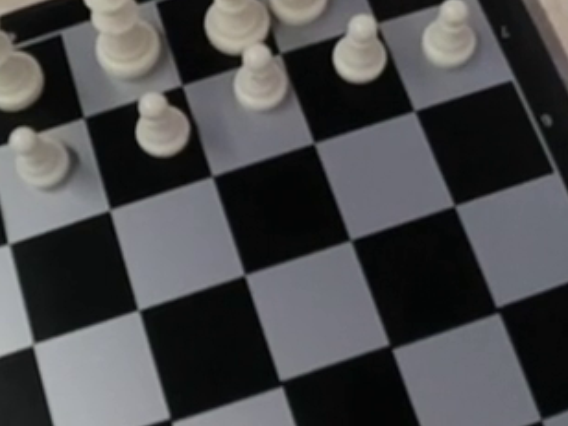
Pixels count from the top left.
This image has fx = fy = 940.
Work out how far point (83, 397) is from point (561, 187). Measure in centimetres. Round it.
15cm.
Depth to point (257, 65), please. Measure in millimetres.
260mm.
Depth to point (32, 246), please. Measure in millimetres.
269mm.
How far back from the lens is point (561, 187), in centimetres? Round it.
27cm.
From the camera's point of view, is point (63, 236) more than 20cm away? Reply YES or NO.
YES.
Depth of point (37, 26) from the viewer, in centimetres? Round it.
29cm.
